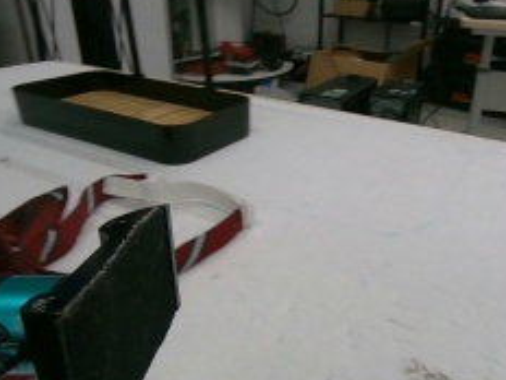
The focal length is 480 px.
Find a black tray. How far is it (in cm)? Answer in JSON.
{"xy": [171, 140], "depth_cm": 33.5}
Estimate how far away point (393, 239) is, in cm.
26.3
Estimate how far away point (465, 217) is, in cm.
28.8
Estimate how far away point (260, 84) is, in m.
2.71
